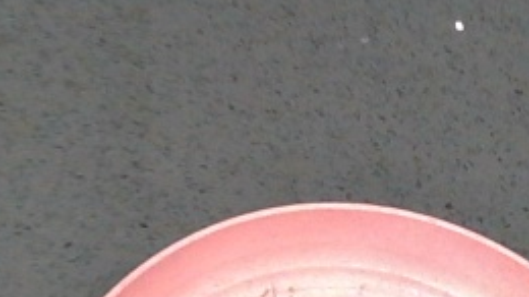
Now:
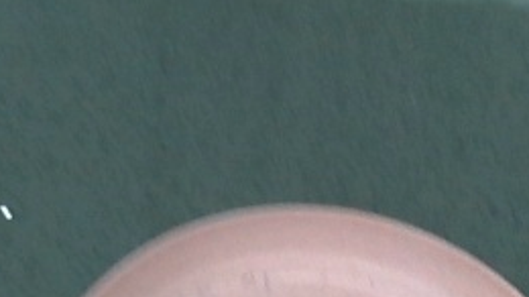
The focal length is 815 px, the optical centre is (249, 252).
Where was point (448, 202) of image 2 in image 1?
[505, 175]
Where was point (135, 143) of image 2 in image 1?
[108, 78]
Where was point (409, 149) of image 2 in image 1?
[457, 97]
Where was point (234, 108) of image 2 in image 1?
[237, 29]
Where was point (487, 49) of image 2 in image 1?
out of view
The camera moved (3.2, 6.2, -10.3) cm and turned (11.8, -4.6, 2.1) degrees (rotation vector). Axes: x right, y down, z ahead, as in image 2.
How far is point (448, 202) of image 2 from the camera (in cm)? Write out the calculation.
Same point in image 1: (505, 175)
Lens distortion: small
Without the rotation = (505, 175) rotated by (-11.8, 4.6, -2.1) degrees = (579, 333)
Parallax in x = 579 - 448 = 131 px
Pixels from centre = 579 - 249 = 330 px
Depth = (focal length * move right - pixels from centre * move ahead) / parallax = (815 * 3.2 - 330 * (-10.3)) / 131 = (2608 - (-3399)) / 131 = 6007 / 131 = 45.9 cm
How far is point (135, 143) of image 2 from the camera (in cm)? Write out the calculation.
Same point in image 1: (108, 78)
Lens distortion: small
Without the rotation = (108, 78) rotated by (-11.8, 4.6, -2.1) degrees = (174, 253)
Parallax in y = 253 - 143 = 110 px
Pixels from centre = 253 - 252 = 1 px
Depth = (focal length * move down - pixels from centre * move ahead) / parallax = (815 * 6.2 - 1 * (-10.3)) / 110 = (5053 - (-10.3)) / 110 = 5063.3 / 110 = 46.0 cm
